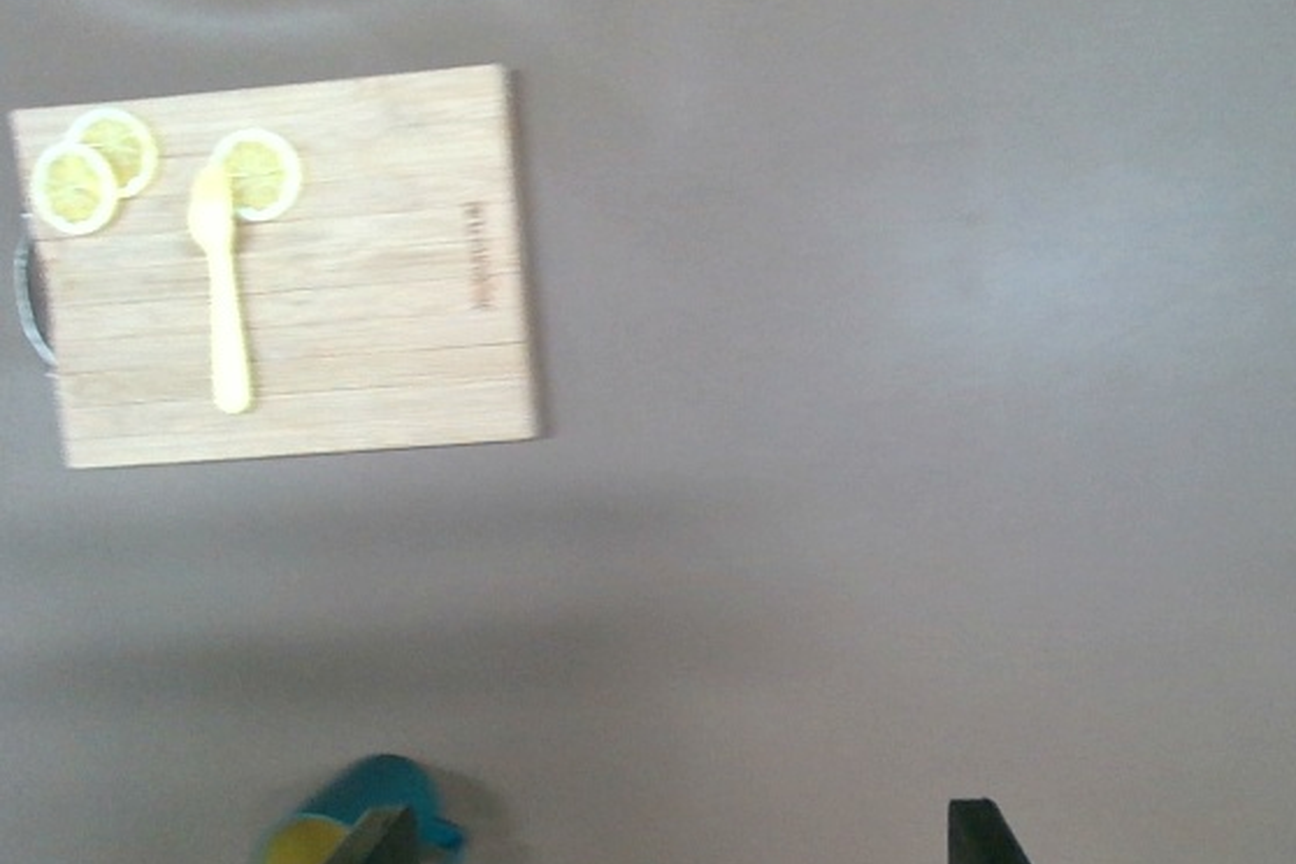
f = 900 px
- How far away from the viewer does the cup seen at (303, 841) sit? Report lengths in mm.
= 543
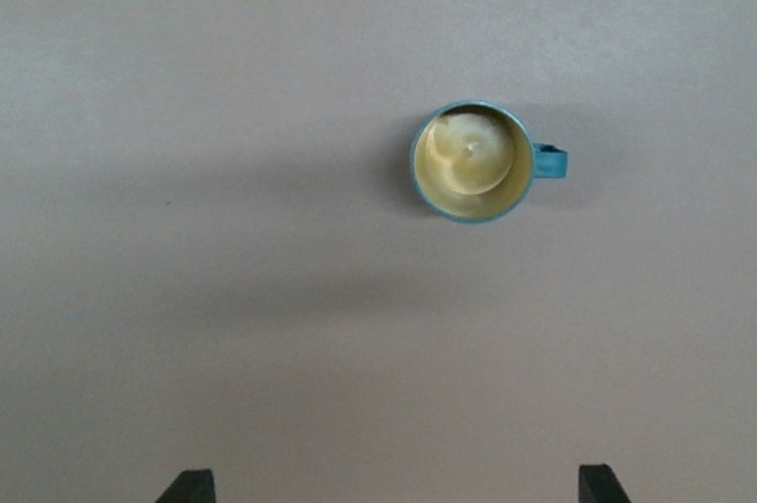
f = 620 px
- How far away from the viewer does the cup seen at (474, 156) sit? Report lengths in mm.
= 506
